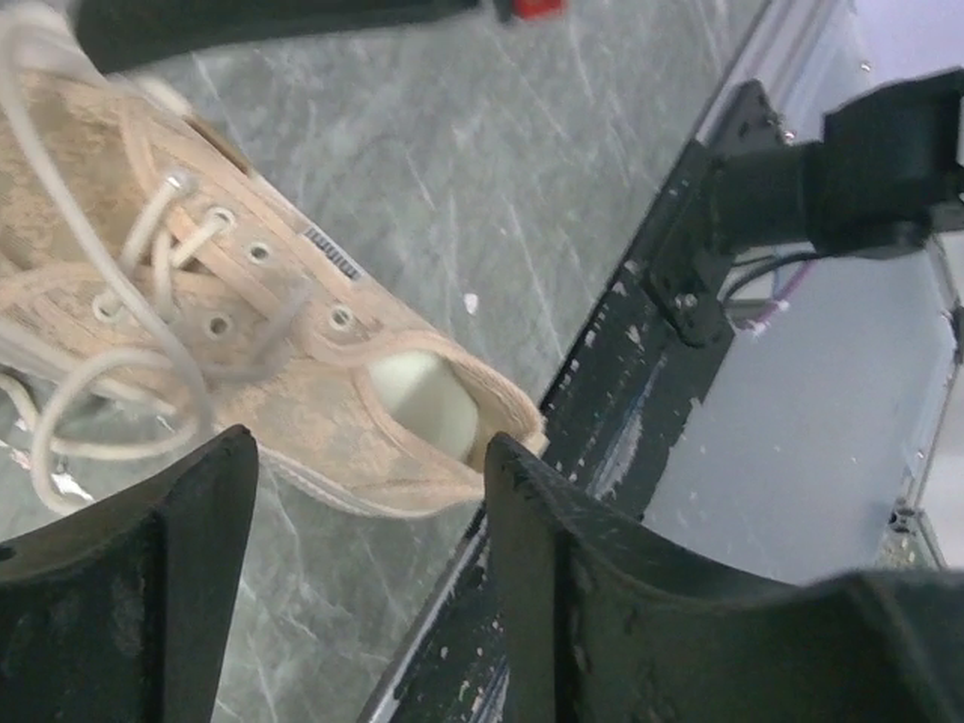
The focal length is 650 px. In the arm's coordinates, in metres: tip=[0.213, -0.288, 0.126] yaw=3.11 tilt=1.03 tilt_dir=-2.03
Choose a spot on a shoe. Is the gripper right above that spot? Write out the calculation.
Shoe: at (211, 286)
Going straight down, the gripper lands at: (256, 421)
Gap right in the picture ~ -0.014 m
Gap up in the picture ~ 0.042 m
Picture right, in the arm's axes = (cos(yaw), sin(yaw)) = (cos(3.11), sin(3.11)) = (-1.000, 0.032)
Picture up, in the arm's axes = (-sin(yaw), cos(yaw)) = (-0.032, -1.000)
Move = gap right * picture right + gap up * picture up = -0.014 * (-1.000, 0.032) + 0.042 * (-0.032, -1.000) = (0.013, -0.042) m
Goal = tip + move = (0.213, -0.288) + (0.013, -0.042) = (0.226, -0.330) m
Length of the move = sqrt(0.013**2 + (-0.042)**2) = 0.044 m
Lined up (within 0.02 m)? 0.044 >= 0.02, so no
